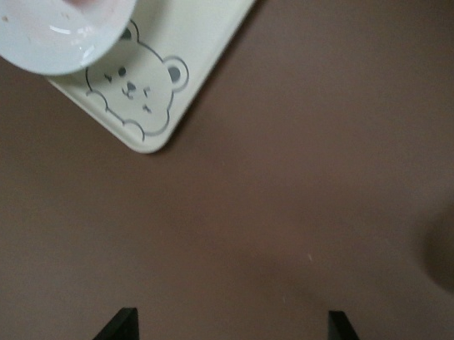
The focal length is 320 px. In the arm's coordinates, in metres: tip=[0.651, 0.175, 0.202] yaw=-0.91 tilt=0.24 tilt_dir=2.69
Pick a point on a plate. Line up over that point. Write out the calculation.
Plate: pixel (52, 37)
Going straight down, the gripper lands at: (285, 215)
Offset right in the image ~ -0.260 m
Offset up in the image ~ 0.195 m
Image right, in the arm's axes = (cos(yaw), sin(yaw)) = (cos(-0.91), sin(-0.91)) = (0.614, -0.790)
Image up, in the arm's axes = (-sin(yaw), cos(yaw)) = (0.790, 0.614)
Move = offset right * image right + offset up * image up = -0.260 * (0.614, -0.790) + 0.195 * (0.790, 0.614) = (-0.006, 0.325) m
Goal = tip + move = (0.651, 0.175) + (-0.006, 0.325) = (0.645, 0.500) m
Distance to move = sqrt((-0.006)**2 + 0.325**2) = 0.325 m
Lined up to begin with (within 0.02 m)? 0.325 >= 0.02, so no
